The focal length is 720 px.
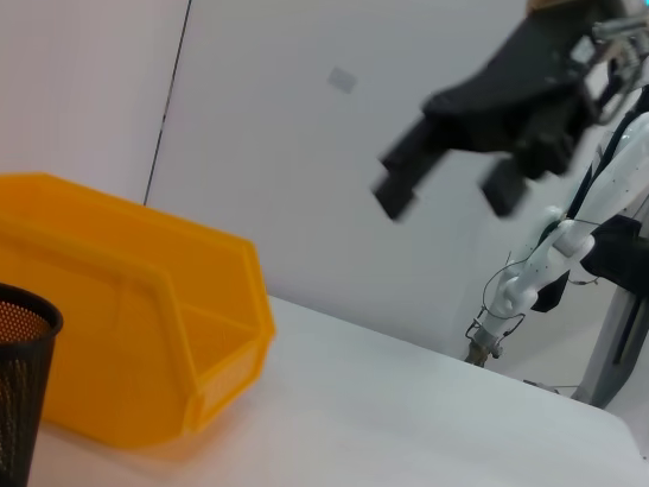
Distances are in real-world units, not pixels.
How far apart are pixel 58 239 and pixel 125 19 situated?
38.4 centimetres

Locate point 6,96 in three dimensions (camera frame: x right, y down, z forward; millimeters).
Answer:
(-255, -118, 589)

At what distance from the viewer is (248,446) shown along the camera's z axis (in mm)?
480

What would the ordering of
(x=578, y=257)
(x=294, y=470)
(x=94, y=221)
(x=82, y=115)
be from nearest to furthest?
1. (x=294, y=470)
2. (x=94, y=221)
3. (x=82, y=115)
4. (x=578, y=257)

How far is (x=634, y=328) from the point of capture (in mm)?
1991

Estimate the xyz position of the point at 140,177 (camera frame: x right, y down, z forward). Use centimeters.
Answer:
(-21.6, -7.7, 85.2)

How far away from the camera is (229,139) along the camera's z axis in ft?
2.79

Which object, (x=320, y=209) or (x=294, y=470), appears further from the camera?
(x=320, y=209)

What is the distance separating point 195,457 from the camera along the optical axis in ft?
1.47

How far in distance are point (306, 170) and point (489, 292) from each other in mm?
1481

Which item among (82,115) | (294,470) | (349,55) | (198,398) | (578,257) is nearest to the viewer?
(198,398)

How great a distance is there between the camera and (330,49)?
0.81 metres

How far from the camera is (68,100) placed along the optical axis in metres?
0.67

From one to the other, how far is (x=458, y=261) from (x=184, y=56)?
0.40 m

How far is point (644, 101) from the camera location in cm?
203.6

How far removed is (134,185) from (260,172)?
14.7 centimetres

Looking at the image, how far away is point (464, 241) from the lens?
80.9 cm

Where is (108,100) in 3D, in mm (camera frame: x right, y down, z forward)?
(-217, -144, 733)

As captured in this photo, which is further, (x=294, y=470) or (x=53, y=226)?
(x=53, y=226)

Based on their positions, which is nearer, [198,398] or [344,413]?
[198,398]

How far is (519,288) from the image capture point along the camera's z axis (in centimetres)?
188.4

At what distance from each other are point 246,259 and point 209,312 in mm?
50

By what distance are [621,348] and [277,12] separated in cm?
158.6
